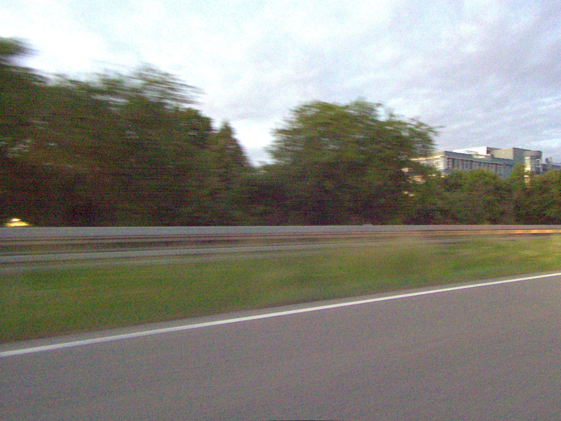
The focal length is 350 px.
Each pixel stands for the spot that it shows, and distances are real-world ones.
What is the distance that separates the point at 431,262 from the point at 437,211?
39210 millimetres

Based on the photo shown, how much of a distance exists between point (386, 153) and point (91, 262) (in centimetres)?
1993

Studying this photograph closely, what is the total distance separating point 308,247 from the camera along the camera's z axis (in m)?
8.62

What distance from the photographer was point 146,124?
19.0m

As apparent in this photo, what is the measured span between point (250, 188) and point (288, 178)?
2.70 m

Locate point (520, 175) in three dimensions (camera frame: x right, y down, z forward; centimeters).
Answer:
(3874, -549, 5311)

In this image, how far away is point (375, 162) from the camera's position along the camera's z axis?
75.1 feet

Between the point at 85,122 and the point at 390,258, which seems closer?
the point at 390,258

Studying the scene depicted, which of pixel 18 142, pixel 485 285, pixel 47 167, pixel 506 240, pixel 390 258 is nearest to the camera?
pixel 485 285

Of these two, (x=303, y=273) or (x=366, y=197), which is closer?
(x=303, y=273)

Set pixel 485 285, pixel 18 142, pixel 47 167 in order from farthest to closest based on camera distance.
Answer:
pixel 47 167 > pixel 18 142 > pixel 485 285

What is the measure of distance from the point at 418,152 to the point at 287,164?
10298 mm

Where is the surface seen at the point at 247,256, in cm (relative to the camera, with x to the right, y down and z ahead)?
(-76, 103, 812)

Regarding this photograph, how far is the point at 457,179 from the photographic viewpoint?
54.6 m

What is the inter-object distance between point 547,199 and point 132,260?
70203 millimetres

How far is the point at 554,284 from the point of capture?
7.10 meters

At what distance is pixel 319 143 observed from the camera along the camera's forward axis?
76.4 ft

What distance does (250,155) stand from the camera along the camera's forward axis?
33.7 m

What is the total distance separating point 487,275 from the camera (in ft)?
26.0

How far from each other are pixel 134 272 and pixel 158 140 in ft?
45.2

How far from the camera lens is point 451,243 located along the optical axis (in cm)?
1139

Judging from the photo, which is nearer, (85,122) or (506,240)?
(506,240)

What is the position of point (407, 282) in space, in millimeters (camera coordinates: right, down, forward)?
(2618, 1419, 6912)
